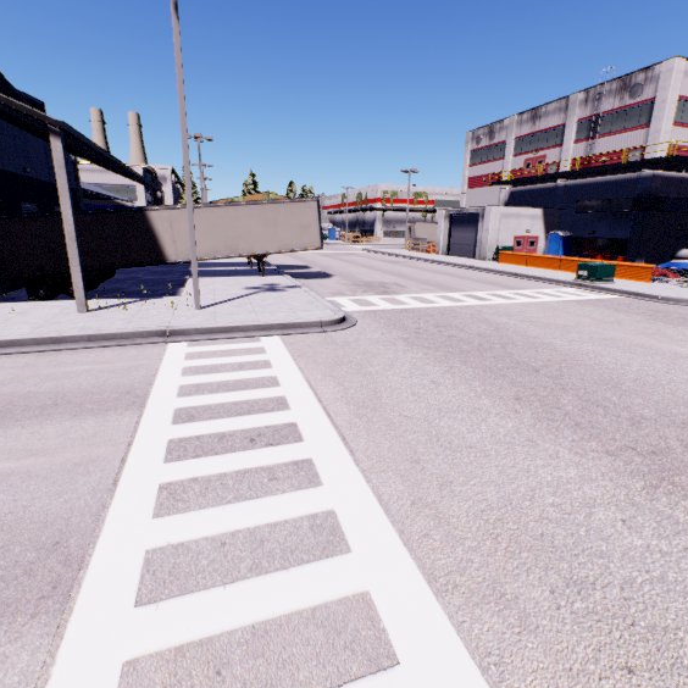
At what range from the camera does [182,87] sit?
11.2 m

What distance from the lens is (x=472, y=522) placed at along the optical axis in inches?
167

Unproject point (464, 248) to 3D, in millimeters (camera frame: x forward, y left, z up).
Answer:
(39327, -12308, 9860)

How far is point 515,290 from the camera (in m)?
20.2

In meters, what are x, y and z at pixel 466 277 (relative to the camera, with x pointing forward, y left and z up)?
(25.41, -8.09, 4.43)

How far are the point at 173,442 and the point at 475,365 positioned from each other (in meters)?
6.48

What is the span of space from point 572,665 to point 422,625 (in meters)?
1.07

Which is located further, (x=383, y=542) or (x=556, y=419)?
(x=556, y=419)

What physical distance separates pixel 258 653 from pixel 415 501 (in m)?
2.19

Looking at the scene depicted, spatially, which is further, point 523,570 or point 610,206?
point 610,206

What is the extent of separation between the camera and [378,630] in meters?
3.14

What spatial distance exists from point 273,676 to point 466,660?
4.54ft

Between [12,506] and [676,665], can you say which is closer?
[676,665]

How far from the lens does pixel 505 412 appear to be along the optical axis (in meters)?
6.73

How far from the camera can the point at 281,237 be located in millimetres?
21283

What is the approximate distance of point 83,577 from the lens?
3.56m

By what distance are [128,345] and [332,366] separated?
536cm

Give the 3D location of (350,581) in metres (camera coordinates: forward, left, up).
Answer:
(3.55, -0.06, -2.09)

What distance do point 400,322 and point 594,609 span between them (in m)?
10.1

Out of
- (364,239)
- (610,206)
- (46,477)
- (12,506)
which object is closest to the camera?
(12,506)

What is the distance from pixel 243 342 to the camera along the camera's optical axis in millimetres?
10497

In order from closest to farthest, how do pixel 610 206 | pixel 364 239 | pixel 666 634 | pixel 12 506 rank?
pixel 666 634 < pixel 12 506 < pixel 610 206 < pixel 364 239

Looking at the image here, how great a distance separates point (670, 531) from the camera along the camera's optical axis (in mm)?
4159
